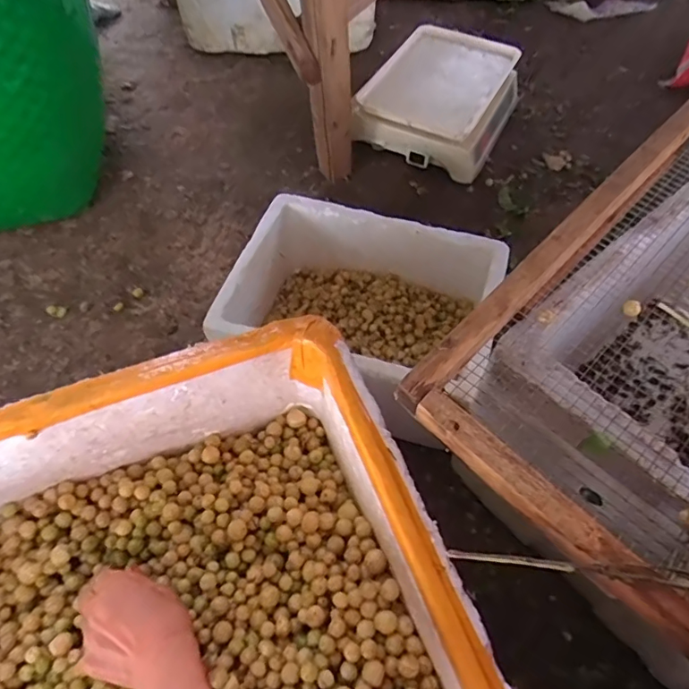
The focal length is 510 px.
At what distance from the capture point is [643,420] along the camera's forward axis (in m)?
0.717

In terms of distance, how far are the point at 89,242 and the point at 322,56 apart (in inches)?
19.98

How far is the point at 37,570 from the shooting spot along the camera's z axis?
18.04 inches

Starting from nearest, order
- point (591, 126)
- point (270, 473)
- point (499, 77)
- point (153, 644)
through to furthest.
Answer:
point (153, 644) < point (270, 473) < point (499, 77) < point (591, 126)

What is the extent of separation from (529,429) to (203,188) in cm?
76.6

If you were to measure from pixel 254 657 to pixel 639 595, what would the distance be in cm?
28.9

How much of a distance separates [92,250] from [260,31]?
62.9 centimetres

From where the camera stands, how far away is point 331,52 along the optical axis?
77.3cm

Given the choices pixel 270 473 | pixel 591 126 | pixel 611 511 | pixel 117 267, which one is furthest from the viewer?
pixel 591 126

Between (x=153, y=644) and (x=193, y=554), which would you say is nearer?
(x=153, y=644)

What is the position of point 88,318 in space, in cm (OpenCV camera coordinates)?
(-41.2, -4.2, 82.7)

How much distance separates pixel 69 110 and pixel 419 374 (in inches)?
30.46

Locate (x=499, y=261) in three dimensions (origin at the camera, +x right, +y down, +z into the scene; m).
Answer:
(0.206, -0.110, 0.683)

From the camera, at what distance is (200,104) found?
3.655ft

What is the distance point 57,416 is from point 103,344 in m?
0.413

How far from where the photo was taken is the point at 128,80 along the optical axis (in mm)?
1140

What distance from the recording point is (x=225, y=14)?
1114mm

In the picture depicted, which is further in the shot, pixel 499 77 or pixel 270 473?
pixel 499 77

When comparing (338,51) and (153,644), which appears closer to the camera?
(153,644)

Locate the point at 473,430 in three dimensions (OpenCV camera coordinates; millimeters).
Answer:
(92, 61, 366)

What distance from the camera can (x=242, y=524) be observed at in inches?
18.65

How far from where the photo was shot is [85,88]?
0.842m

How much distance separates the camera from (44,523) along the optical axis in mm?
485
